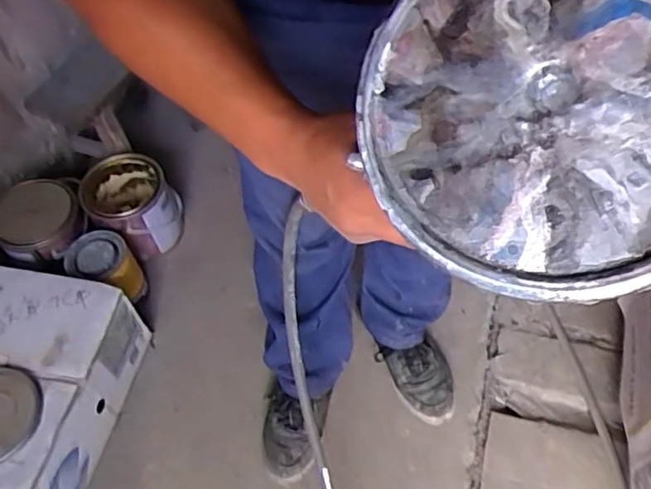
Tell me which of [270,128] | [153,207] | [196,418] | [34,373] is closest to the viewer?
[270,128]

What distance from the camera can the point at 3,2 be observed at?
3.816 ft

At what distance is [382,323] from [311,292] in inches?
7.51

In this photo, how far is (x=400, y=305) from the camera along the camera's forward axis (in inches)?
38.45

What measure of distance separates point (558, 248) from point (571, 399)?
1.00m

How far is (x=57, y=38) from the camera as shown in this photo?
1247 mm

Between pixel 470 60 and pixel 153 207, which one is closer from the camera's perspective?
pixel 470 60

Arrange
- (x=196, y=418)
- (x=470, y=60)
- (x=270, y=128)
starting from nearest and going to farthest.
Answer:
(x=470, y=60), (x=270, y=128), (x=196, y=418)

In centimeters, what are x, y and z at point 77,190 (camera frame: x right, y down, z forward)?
(-48.3, -10.6, 116.7)

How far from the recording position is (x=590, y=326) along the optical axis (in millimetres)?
1106

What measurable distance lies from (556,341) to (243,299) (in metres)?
0.59

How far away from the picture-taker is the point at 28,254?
1.08 meters

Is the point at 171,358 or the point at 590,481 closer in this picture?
the point at 590,481

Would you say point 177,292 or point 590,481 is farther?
point 177,292

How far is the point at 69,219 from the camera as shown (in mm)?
1172

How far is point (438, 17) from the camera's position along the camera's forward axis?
0.15m

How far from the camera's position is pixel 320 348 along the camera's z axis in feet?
2.97

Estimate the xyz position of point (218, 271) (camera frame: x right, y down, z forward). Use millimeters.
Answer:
(-215, 54, 1202)

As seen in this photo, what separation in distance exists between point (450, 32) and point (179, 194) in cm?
117.7

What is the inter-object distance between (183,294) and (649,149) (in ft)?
3.58

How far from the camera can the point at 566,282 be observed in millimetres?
138

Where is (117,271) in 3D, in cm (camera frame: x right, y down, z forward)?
(-37.1, 4.8, 106.7)

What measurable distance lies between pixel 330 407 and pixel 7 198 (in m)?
0.74
